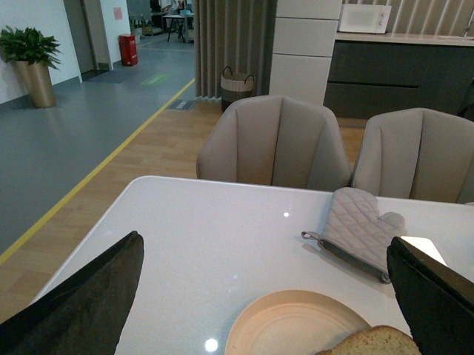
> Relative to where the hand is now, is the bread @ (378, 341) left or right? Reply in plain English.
Relative to the gripper, the bread @ (378, 341) is on the right.
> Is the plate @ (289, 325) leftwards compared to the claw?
Nope
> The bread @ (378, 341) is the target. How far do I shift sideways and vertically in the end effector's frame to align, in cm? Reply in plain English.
The in-plane displacement from the gripper axis to the bread @ (378, 341) amounts to 17.6 centimetres to the right and 30.4 centimetres down.
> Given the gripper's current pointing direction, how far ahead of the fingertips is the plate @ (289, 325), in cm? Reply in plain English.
Along where the gripper points, the separation between its tips and the plate @ (289, 325) is 20.2 centimetres.
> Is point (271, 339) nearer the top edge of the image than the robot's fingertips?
Nope.
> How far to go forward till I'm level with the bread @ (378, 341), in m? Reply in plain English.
Measured along the approach axis, the fingertips are short of the bread @ (378, 341) by 0.149 metres.
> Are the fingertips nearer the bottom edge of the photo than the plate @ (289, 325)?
Nope.
